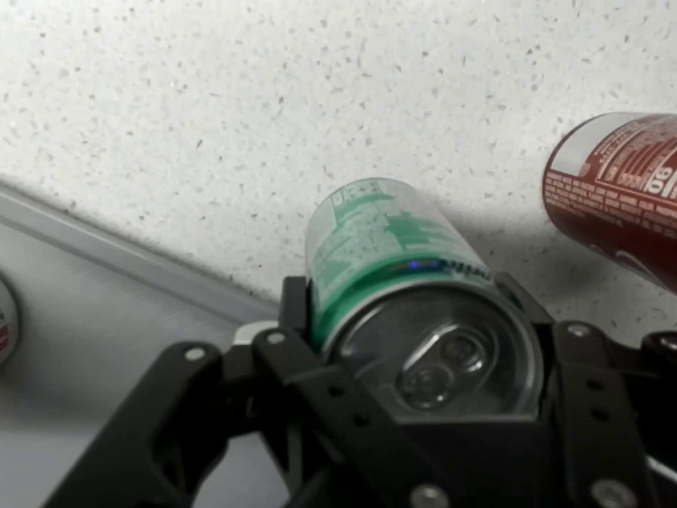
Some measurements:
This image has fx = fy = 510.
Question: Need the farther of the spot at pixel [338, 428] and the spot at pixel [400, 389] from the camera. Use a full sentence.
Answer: Between the spot at pixel [338, 428] and the spot at pixel [400, 389], the more distant from the lens is the spot at pixel [400, 389].

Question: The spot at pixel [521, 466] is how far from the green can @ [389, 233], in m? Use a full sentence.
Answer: The distance separating the green can @ [389, 233] and the spot at pixel [521, 466] is roughly 0.077 meters.

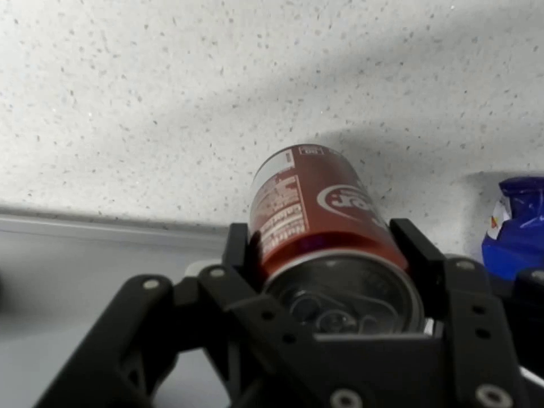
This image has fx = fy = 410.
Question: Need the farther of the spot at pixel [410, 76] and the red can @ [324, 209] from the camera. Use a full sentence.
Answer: Between the spot at pixel [410, 76] and the red can @ [324, 209], the more distant from the lens is the spot at pixel [410, 76].

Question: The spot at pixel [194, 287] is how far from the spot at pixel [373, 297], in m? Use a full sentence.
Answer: The distance separating the spot at pixel [373, 297] and the spot at pixel [194, 287] is roughly 0.058 meters.

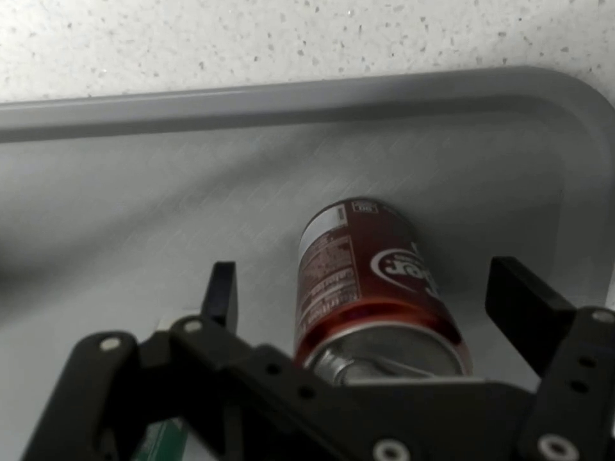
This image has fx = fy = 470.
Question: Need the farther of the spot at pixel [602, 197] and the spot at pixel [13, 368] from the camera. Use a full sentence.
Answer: Between the spot at pixel [602, 197] and the spot at pixel [13, 368], the more distant from the lens is the spot at pixel [13, 368].

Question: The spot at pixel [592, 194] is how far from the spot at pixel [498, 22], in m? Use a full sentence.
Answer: The distance separating the spot at pixel [498, 22] and the spot at pixel [592, 194] is roughly 0.089 meters.

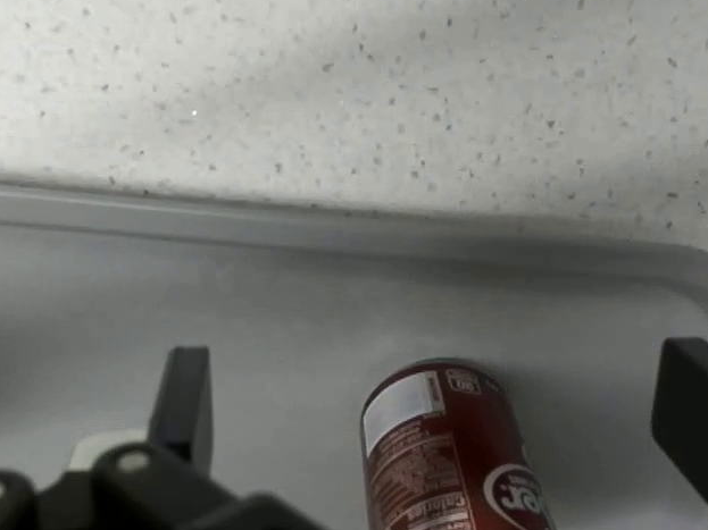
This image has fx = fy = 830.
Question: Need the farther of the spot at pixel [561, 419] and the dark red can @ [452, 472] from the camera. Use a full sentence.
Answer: Between the spot at pixel [561, 419] and the dark red can @ [452, 472], the more distant from the lens is the spot at pixel [561, 419].

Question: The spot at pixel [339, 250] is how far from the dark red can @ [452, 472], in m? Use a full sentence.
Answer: The distance separating the dark red can @ [452, 472] and the spot at pixel [339, 250] is roughly 0.078 meters.

